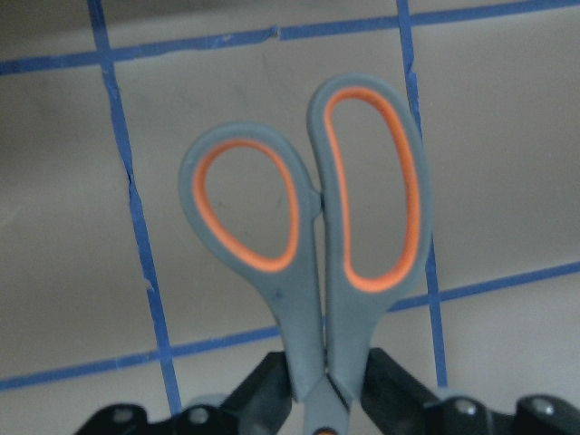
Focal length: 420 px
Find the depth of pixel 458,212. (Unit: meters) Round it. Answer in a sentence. From the lens, pixel 458,212 is about 0.38 m away.
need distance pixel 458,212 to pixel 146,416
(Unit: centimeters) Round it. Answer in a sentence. The straight-line distance between pixel 458,212 and pixel 146,416 is 33 cm.
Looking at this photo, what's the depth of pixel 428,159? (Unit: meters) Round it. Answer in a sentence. The camera is separated from pixel 428,159 by 0.37 m.
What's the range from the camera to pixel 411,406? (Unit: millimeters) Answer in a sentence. Pixel 411,406 is at a depth of 110 mm.
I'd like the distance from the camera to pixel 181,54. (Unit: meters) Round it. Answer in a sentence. Relative to the camera, pixel 181,54 sits at a depth of 0.33 m.
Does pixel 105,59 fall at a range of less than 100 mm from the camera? No
